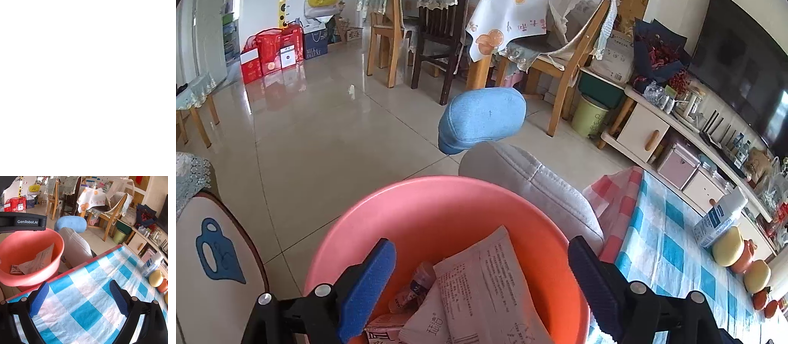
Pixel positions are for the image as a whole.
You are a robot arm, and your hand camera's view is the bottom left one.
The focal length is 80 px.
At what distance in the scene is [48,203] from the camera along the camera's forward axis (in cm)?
141.7

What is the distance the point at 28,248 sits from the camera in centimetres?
27.1

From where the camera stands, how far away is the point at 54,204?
128.2 cm

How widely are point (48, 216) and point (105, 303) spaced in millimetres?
1957

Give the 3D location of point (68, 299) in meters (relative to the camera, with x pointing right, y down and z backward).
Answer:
(-0.033, 0.090, -0.174)

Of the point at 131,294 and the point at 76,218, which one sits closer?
the point at 131,294

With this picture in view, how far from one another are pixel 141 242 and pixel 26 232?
1.420 m

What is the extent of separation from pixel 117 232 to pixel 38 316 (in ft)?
5.151

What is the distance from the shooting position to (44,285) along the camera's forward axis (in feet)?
0.313

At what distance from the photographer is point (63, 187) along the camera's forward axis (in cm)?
105.3

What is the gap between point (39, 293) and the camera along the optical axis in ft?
0.259

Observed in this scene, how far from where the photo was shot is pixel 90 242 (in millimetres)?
1251

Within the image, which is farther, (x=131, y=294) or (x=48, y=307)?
(x=131, y=294)

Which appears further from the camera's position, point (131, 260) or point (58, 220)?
point (58, 220)

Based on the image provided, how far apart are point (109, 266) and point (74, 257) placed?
14.7 centimetres

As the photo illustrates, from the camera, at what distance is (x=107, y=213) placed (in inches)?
44.02

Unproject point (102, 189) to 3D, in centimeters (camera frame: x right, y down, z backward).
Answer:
(32.2, -111.0, -95.4)
